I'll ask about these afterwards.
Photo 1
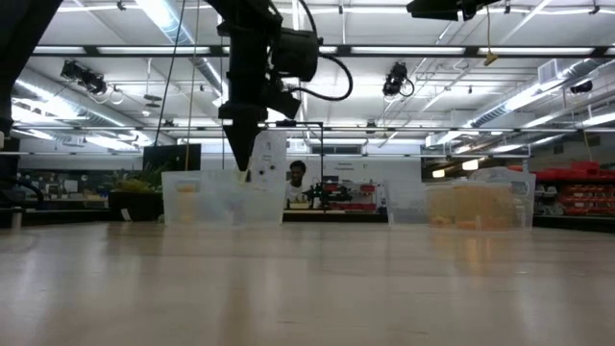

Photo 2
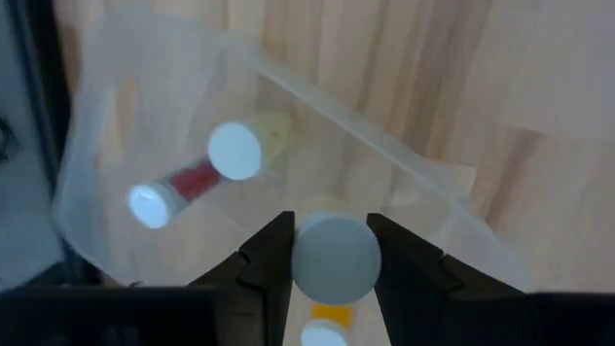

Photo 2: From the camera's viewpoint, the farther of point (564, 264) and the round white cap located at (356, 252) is point (564, 264).
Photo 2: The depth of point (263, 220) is 225 mm.
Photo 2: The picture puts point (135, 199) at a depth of 167 mm.
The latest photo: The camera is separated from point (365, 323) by 233 mm.
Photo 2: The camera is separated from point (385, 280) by 87 mm.
